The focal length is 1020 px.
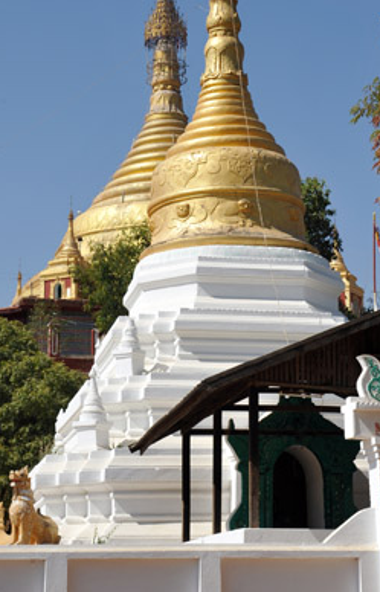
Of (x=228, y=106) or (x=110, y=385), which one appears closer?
(x=110, y=385)

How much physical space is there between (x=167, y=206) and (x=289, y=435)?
12632 millimetres

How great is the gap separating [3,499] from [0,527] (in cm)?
1266

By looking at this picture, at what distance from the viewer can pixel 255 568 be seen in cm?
1003

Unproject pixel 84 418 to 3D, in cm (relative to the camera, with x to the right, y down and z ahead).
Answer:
(-200, 233, 1965)

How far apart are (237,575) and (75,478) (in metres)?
9.01

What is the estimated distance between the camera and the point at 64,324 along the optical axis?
155 feet

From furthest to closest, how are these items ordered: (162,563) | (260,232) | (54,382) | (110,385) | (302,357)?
(54,382), (260,232), (110,385), (302,357), (162,563)

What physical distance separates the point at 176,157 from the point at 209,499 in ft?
39.0

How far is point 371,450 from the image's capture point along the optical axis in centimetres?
1054

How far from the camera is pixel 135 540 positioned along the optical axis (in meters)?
17.3

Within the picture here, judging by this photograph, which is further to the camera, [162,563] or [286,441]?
[286,441]

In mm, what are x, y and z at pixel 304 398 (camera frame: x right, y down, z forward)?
(1700, 1526, 15255)

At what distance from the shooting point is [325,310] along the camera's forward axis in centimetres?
2561

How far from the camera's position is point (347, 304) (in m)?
44.6

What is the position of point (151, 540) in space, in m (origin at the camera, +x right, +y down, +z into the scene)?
(-0.63, 4.03, 17.15)

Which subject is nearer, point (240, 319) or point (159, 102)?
point (240, 319)

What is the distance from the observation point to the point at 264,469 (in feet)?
50.7

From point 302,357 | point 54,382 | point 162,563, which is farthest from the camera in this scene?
point 54,382

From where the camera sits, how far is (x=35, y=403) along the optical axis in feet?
97.2

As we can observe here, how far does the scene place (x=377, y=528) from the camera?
10.3 metres

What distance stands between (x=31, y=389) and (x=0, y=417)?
4.14ft

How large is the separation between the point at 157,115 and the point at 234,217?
73.3 ft
